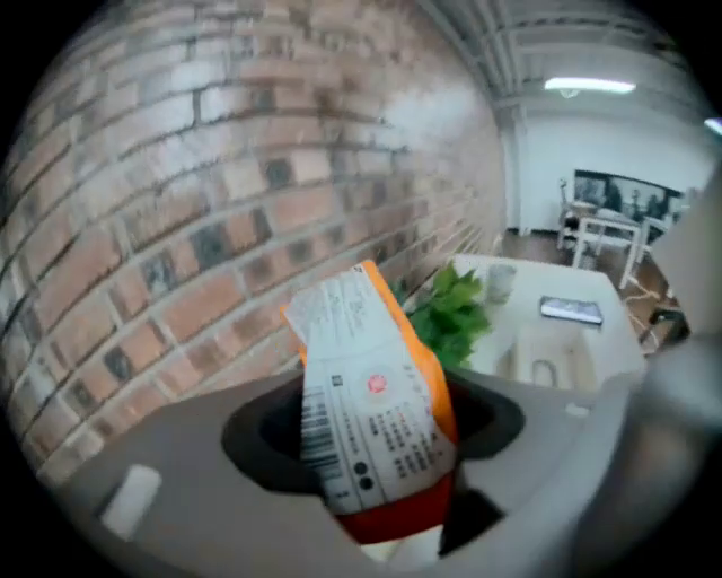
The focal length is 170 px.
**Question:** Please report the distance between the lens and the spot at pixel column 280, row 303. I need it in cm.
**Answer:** 21.9 cm.

